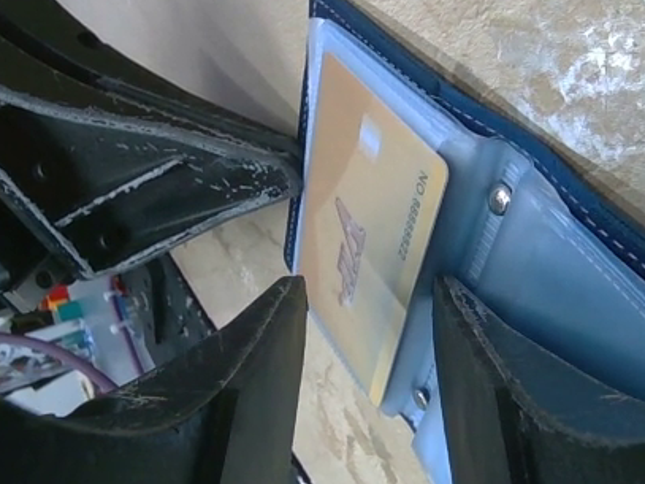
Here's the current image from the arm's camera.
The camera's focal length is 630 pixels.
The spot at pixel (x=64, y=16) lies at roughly 0.20 m from the camera.
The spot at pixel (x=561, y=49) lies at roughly 0.11 m from the camera.
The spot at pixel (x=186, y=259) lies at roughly 0.36 m from the camera.
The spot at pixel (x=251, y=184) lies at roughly 0.19 m from the camera.
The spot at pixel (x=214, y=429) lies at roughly 0.07 m from the camera.
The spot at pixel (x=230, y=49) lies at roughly 0.23 m from the camera.
